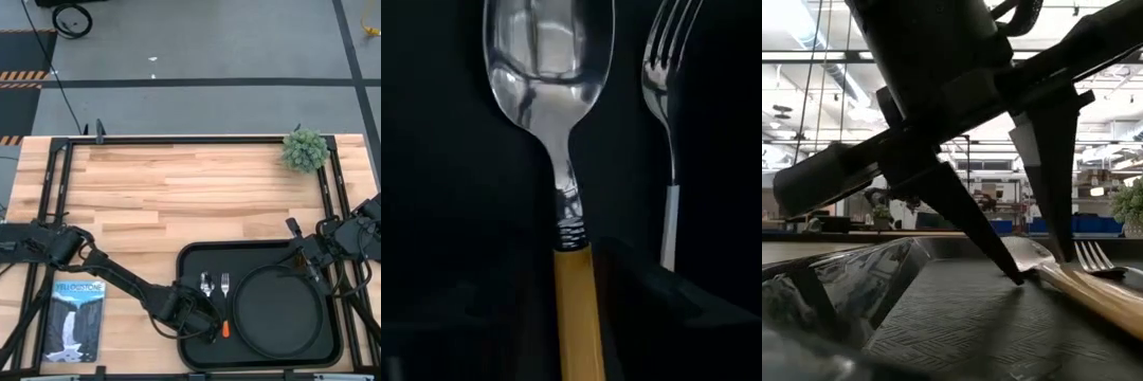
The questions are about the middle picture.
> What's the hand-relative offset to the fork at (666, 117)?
1.5 inches right, 1.5 inches up and 1.3 inches forward.
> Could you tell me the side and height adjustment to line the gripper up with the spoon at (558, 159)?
0.1 inches left and 1.1 inches up should do it.
